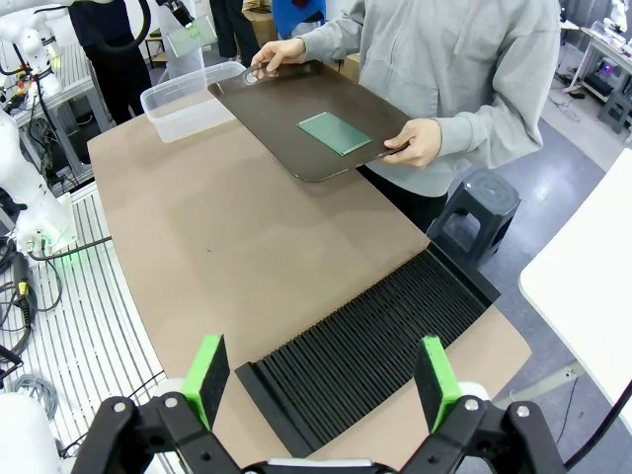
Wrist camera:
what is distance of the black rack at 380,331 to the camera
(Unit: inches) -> 24.0in
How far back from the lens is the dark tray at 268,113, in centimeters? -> 66.3cm
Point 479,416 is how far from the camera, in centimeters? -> 8.2cm
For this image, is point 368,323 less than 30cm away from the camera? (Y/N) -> N
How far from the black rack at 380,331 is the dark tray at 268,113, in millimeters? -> 466mm
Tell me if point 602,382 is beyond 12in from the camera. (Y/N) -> Y
